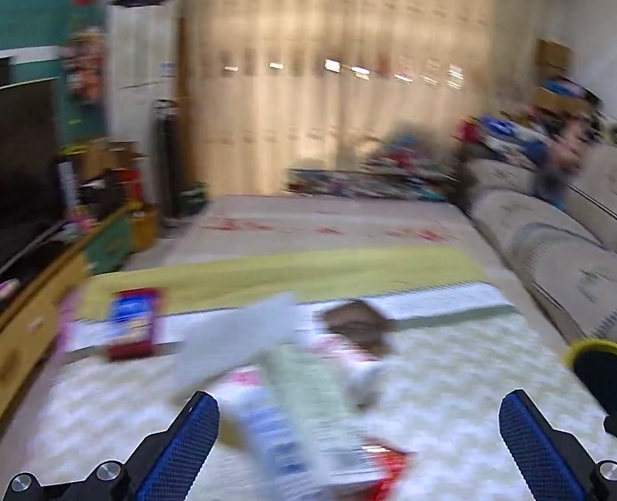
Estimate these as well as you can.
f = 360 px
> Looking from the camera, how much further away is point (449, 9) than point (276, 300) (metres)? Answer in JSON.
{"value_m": 1.87}
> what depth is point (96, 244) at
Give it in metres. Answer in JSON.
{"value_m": 1.69}
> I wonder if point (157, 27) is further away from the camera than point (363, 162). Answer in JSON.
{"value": false}
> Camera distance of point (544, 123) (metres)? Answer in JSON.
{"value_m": 2.18}
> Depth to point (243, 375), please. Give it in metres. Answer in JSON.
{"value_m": 0.27}
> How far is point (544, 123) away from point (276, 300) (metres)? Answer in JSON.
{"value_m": 2.81}
